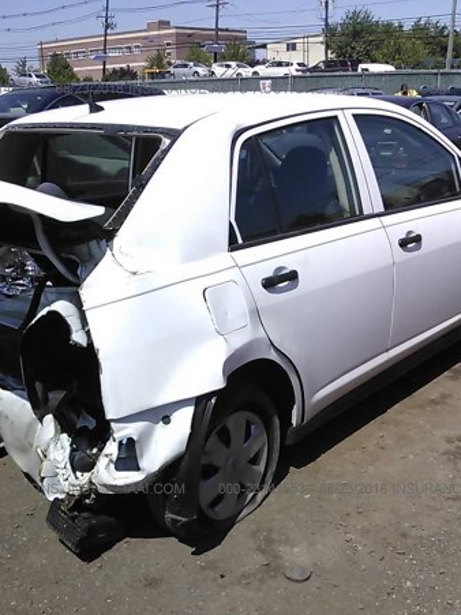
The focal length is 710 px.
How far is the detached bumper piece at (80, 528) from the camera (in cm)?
291.6
